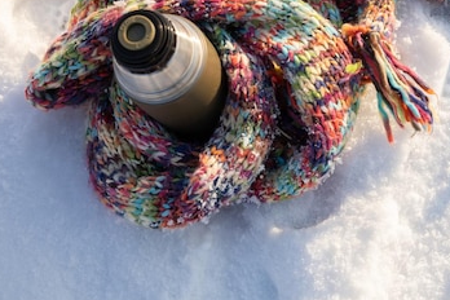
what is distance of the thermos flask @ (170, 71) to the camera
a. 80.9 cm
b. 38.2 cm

a. 80.9 cm

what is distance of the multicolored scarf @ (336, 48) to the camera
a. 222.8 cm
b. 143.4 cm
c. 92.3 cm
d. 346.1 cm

c. 92.3 cm

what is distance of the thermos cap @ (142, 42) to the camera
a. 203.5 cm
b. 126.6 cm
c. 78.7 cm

c. 78.7 cm

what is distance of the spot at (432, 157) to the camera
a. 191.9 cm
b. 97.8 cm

b. 97.8 cm

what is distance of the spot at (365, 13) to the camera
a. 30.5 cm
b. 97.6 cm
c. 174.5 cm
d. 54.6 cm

b. 97.6 cm

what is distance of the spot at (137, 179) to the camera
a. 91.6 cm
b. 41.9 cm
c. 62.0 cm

a. 91.6 cm

